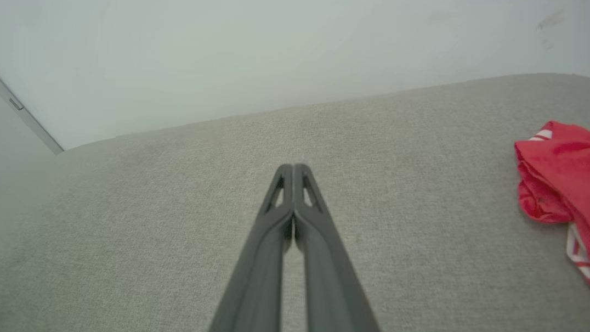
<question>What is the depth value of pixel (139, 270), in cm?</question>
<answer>Roughly 26.4 cm.</answer>
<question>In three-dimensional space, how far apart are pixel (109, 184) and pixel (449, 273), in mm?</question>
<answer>Roughly 453 mm.</answer>
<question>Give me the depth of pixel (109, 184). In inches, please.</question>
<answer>Roughly 15.9 in.</answer>
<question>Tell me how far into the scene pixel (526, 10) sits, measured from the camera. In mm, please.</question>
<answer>Roughly 478 mm.</answer>
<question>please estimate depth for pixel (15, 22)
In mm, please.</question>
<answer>Roughly 640 mm.</answer>
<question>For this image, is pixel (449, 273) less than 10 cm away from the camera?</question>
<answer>Nope.</answer>
